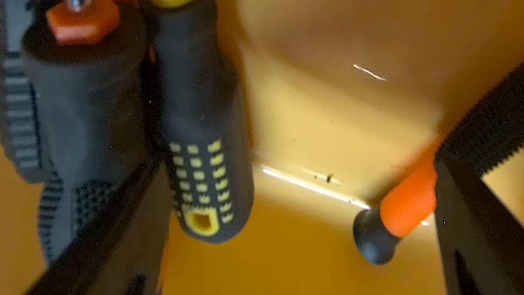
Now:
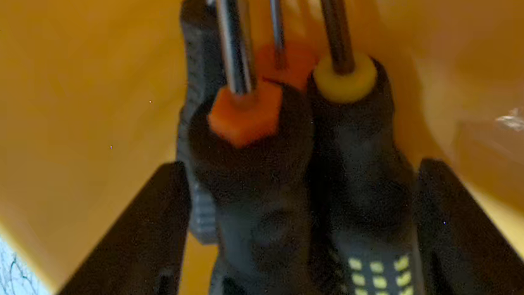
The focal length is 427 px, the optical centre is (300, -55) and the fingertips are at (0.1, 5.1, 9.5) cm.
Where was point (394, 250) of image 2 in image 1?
[208, 135]
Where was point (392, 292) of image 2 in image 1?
[207, 171]
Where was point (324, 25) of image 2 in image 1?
out of view
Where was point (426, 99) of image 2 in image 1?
[243, 2]
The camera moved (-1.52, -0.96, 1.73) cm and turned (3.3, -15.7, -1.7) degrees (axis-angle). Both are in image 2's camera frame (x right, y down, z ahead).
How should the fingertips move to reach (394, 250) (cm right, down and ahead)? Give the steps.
Match in image 1: (208, 135)
Lens distortion: small
Corrected for the turn = (208, 135) rotated by (-3.3, 15.7, 1.7) degrees = (320, 159)
Disparity in y = 159 − 250 = -91 px
Pixels from centre = 159 − (-55) = 214 px
Depth = (focal length × move down − pixels from centre × move ahead) ÷ disparity = (427 × (-0.96) − 214 × 1.73) ÷ (-91) = (-409.92 − 370.22) ÷ (-91) = -780.14 ÷ (-91) = 8.6 cm
Right of the camera ≈ 1.9 cm
Down from the camera ≈ 5.7 cm
From the fingertips = (right, down, depth) − fingertips = (1.9, 5.7, 8.6) − (0.1, 5.1, 9.5) = (1.8, 0.6, -0.9) cm
Would closing now pinch that exact spot? yes
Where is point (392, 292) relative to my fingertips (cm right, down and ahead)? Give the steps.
Match in image 1: (207, 171)
Lens distortion: small
Corrected for the turn = (207, 171) rotated by (-3.3, 15.7, 1.7) degrees = (317, 196)
Disparity in y = 196 − 292 = -96 px
Pixels from centre = 196 − (-55) = 251 px
Depth = (focal length × move down − pixels from centre × move ahead) ÷ disparity = (427 × (-0.96) − 251 × 1.73) ÷ (-96) = (-409.92 − 434.23) ÷ (-96) = -844.15 ÷ (-96) = 8.8 cm
Right of the camera ≈ 1.9 cm
Down from the camera ≈ 6.7 cm
From the fingertips = (right, down, depth) − fingertips = (1.9, 6.7, 8.8) − (0.1, 5.1, 9.5) = (1.8, 1.6, -0.7) cm
Would closing now pinch that exact spot? maybe
